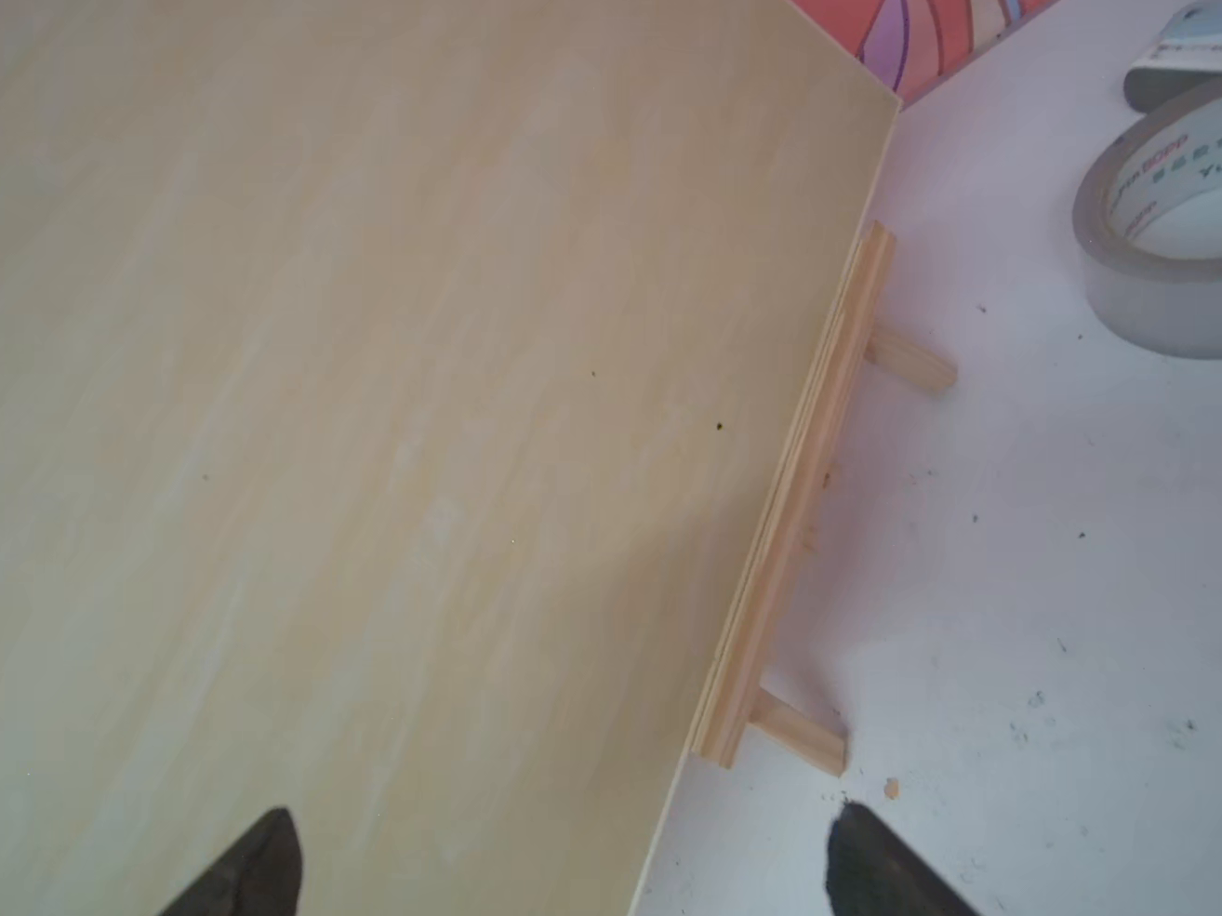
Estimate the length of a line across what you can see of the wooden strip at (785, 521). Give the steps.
True size ≈ 22.8 cm
Edges: (710, 760), (879, 225)
Size in pixels = √((879 − 710)² + (760 − 225)²) = 561 px
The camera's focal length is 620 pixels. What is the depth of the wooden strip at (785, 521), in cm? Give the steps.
Distance from the camera = focal length × true size ÷ size in pixels = 620 × 22.8 ÷ 561 = 25.2 cm
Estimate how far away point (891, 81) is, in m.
0.456
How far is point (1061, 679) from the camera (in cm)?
24.0
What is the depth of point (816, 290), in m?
0.277
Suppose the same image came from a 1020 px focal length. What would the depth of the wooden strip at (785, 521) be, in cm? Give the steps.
Distance from the camera = focal length × true size ÷ size in pixels = 1020 × 22.8 ÷ 561 = 41.5 cm
